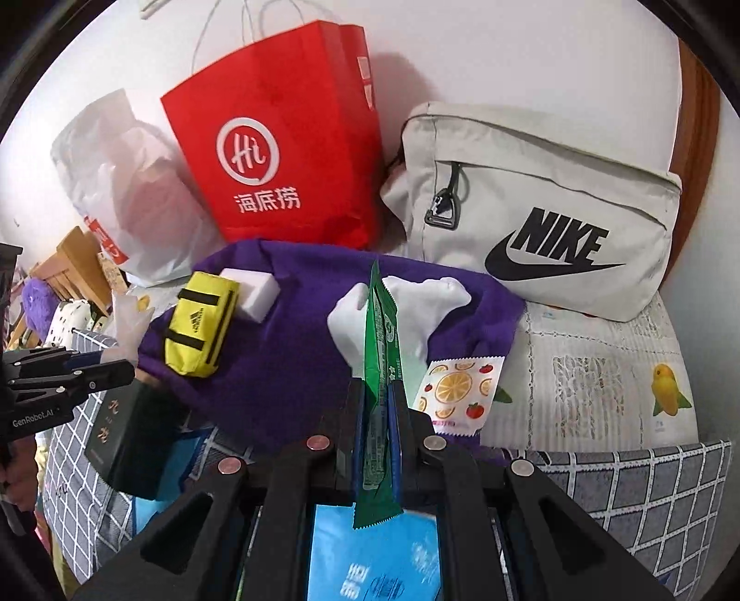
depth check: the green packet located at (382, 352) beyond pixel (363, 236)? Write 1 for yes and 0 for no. 0
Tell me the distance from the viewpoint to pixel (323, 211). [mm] 292
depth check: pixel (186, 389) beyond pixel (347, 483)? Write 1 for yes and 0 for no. 1
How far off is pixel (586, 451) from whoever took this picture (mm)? 166
